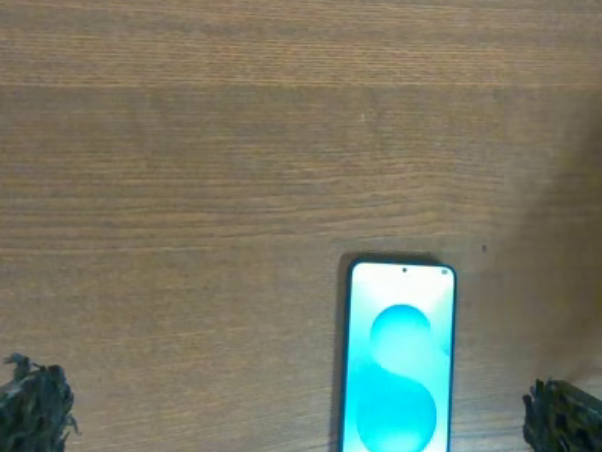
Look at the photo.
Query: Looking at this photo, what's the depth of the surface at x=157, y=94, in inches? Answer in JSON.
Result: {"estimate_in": 13}
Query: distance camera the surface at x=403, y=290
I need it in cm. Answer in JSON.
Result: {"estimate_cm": 33}
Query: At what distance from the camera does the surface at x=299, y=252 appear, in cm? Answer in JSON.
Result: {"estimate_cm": 33}
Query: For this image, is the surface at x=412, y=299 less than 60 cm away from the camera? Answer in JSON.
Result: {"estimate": true}
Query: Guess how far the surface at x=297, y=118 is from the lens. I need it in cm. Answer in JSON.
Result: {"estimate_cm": 34}
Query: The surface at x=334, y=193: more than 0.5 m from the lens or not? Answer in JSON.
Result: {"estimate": false}
